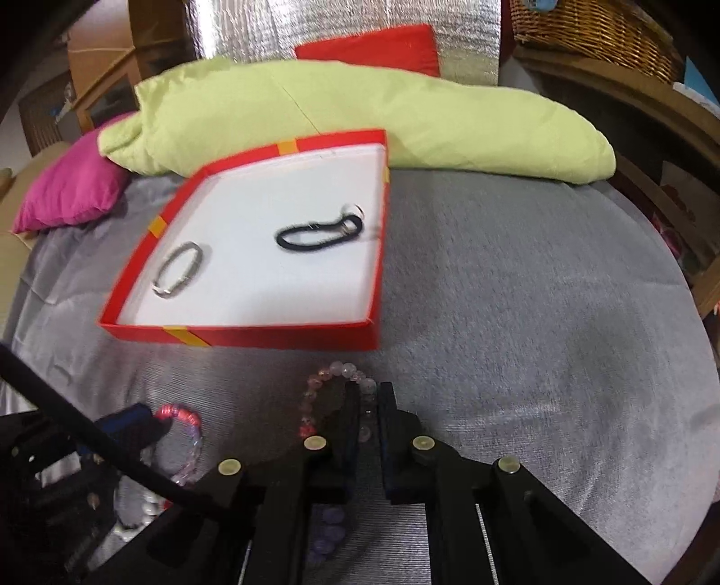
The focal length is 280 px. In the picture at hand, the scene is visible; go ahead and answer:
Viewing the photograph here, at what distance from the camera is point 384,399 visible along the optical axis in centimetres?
10.9

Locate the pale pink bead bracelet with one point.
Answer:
(324, 383)

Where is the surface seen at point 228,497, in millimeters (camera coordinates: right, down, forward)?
(-34, 45, 52)

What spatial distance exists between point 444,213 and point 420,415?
18.3 centimetres

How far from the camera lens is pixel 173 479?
4.55 inches

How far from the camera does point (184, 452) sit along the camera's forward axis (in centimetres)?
12.8

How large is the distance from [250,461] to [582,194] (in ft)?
1.495

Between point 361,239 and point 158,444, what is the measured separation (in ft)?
0.676

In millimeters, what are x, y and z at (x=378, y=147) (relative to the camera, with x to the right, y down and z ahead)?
(16, -201, 283)

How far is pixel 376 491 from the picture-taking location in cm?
11.5

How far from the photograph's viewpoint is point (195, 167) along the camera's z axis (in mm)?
305

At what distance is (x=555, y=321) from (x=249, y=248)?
245 mm

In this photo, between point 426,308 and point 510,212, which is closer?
point 426,308

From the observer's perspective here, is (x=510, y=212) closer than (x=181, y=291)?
No

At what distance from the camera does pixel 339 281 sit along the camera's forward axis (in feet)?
0.598

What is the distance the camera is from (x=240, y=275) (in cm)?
19.9

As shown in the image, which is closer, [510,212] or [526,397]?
[526,397]

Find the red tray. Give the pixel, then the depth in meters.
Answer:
[252, 335], 0.150 meters

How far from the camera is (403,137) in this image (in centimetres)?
26.9
